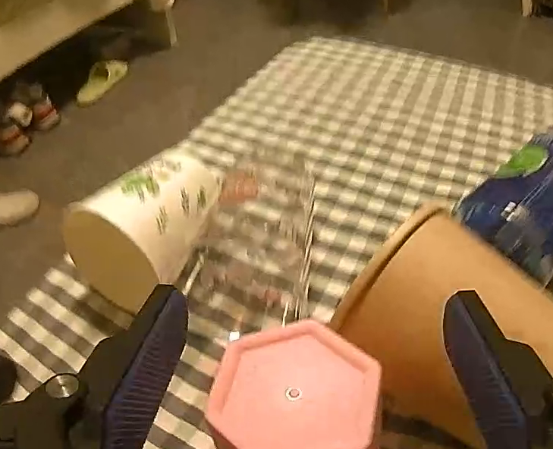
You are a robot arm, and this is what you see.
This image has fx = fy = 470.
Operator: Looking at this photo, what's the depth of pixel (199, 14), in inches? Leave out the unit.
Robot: 74.2
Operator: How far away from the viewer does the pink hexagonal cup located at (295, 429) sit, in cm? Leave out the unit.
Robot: 11.7
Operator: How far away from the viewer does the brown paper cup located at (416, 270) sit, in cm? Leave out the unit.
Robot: 16.9
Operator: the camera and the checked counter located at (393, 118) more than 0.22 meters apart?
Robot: Yes.
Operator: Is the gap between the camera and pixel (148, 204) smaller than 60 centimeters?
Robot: Yes.
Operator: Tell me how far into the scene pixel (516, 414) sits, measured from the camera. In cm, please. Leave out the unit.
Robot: 7.1
